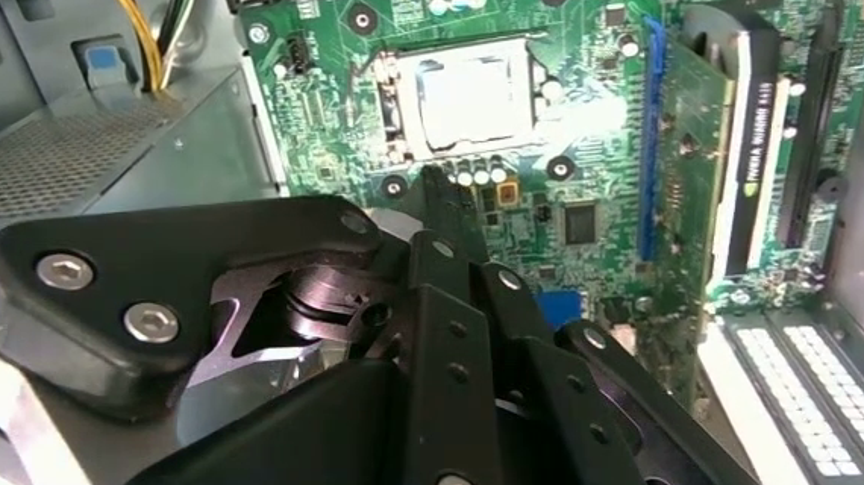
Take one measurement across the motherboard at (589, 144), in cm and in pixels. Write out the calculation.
Physical size ≈ 25.1 cm
Edge pixels: (270, 144), (849, 144)
Size in pixels = 849 - 270 = 579 px
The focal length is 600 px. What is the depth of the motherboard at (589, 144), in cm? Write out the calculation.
Depth = focal length * physical size / size in pixels = 600 * 25.1 / 579 = 26.0 cm
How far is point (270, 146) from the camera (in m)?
0.281
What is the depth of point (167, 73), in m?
0.248
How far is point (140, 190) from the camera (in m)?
0.178
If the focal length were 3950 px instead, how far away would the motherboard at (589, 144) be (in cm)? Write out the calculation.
Depth = focal length * physical size / size in pixels = 3950 * 25.1 / 579 = 171.2 cm
